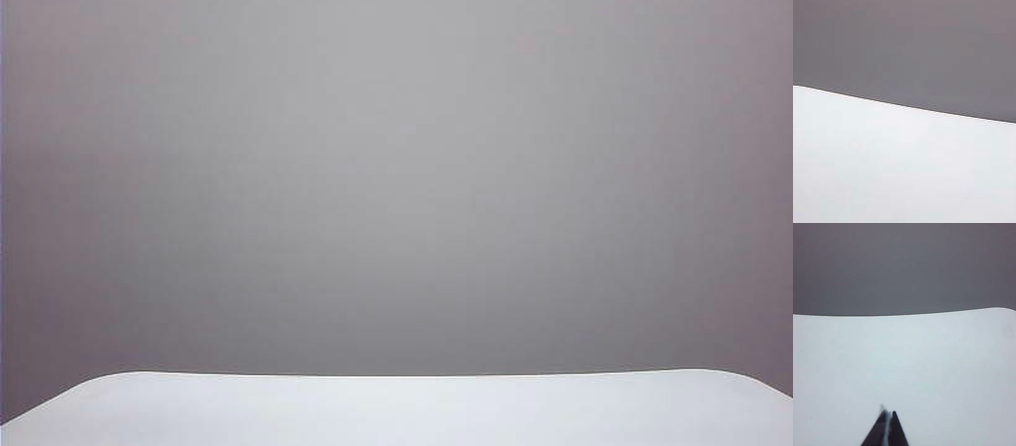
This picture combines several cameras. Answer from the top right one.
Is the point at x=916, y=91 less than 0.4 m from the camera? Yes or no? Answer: no
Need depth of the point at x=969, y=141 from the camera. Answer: 0.462 m
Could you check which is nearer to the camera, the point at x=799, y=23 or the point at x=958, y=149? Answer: the point at x=958, y=149
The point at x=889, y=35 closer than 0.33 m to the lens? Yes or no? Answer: no
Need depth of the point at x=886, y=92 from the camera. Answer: 0.794 m
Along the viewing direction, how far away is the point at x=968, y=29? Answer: 0.719 m
